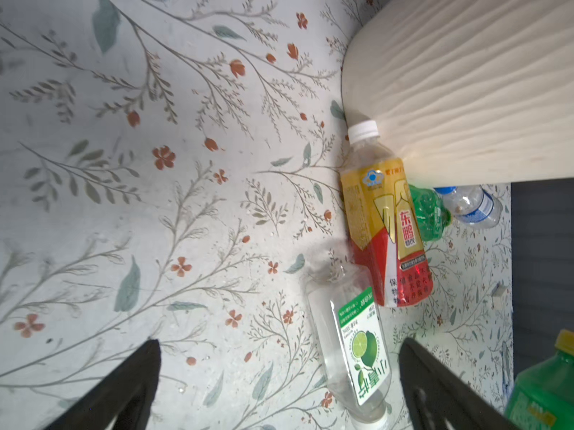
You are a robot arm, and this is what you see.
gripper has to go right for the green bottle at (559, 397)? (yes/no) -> yes
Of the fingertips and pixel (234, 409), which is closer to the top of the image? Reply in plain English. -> The fingertips are nearer the top of the image than pixel (234, 409).
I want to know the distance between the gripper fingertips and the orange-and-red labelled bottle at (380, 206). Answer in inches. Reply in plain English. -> Right now, the orange-and-red labelled bottle at (380, 206) is 7.3 inches from the gripper tips.
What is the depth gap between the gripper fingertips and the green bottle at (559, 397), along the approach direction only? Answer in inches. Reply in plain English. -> Counting only the direction the gripper points, the green bottle at (559, 397) is ahead of the jaw tips by 2.0 inches.
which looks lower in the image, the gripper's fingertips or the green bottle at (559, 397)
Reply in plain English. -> In the image, the green bottle at (559, 397) appears lower than the gripper's fingertips.
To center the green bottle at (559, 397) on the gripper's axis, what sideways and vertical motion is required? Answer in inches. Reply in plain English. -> The alignment correction needed for the green bottle at (559, 397) in the end effector's frame is 9.2 inches right and 5.1 inches down.
